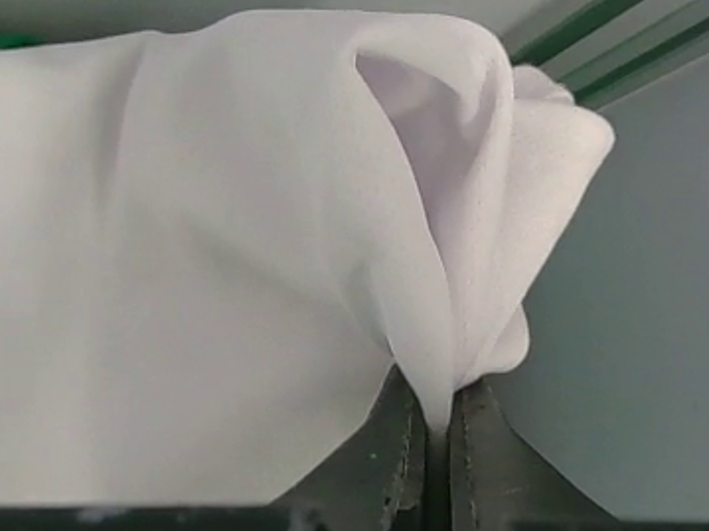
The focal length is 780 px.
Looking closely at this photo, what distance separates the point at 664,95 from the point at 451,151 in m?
0.142

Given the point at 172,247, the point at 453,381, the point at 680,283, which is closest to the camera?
the point at 453,381

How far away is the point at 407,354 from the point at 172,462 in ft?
0.311

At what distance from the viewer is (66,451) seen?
209 mm

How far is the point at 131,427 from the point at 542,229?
0.385 feet

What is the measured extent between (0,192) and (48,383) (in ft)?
0.166

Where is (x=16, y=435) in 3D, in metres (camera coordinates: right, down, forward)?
(-0.090, 0.046, 0.214)

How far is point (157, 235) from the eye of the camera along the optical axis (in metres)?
0.193

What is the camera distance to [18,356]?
212 millimetres

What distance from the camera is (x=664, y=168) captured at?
0.813 ft

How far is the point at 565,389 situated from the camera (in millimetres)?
293

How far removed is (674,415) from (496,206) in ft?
0.481

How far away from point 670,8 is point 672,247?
2.92 inches

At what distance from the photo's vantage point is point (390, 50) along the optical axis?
0.135 meters

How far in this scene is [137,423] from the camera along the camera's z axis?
200 mm

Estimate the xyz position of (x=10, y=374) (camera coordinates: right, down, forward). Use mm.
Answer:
(-90, 29, 213)

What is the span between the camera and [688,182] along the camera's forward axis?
0.783ft

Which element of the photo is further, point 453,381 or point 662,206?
point 662,206

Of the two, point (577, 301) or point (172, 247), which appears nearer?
point (172, 247)

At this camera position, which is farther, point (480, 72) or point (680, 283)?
point (680, 283)

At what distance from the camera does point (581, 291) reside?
28.5 centimetres

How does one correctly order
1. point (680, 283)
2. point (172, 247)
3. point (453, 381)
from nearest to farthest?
point (453, 381), point (172, 247), point (680, 283)

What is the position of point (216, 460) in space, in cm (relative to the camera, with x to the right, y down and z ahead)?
(-3.3, 4.8, 19.0)
